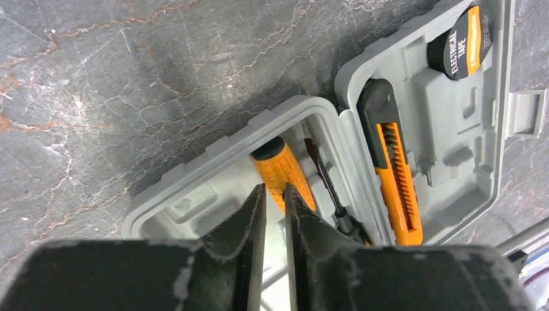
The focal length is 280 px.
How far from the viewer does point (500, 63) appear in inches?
7.28

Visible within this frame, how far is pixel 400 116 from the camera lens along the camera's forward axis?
0.187 m

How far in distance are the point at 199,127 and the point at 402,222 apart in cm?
16.0

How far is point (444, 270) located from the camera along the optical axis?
1.27 inches

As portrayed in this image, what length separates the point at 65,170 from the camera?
0.128 m

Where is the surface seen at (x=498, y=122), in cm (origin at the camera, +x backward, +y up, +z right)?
(-21.4, 2.6, 16.9)

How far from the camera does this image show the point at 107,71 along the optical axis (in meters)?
0.118

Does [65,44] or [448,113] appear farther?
[448,113]

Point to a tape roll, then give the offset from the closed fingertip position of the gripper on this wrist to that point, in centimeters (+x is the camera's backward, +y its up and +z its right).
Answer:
[466, 42], offset (-1.9, 8.7, 11.5)

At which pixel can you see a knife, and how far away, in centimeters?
(395, 181), 19.0 centimeters

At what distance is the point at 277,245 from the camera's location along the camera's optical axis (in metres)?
0.196

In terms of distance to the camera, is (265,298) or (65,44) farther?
(265,298)

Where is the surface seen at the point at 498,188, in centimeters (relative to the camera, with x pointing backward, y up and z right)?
(-25.4, -2.9, 20.0)

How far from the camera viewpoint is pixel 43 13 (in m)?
0.103

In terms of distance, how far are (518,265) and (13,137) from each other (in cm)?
57.9

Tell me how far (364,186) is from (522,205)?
1.018ft

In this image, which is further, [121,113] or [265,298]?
[265,298]

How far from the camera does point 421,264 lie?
1.28 inches

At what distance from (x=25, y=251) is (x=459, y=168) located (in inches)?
11.15
